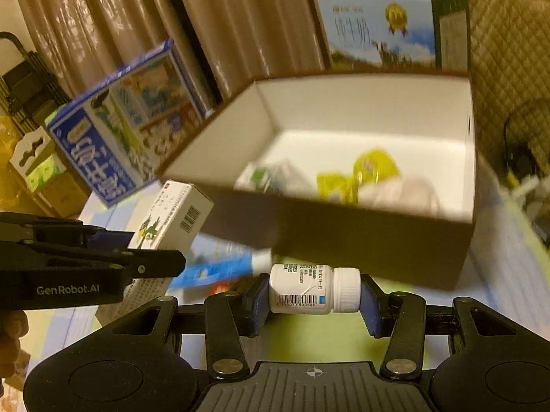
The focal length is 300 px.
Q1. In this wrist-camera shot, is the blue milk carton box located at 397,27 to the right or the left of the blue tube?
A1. right

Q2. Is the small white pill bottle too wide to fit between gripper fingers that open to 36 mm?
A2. No

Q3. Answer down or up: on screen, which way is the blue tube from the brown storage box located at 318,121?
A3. down

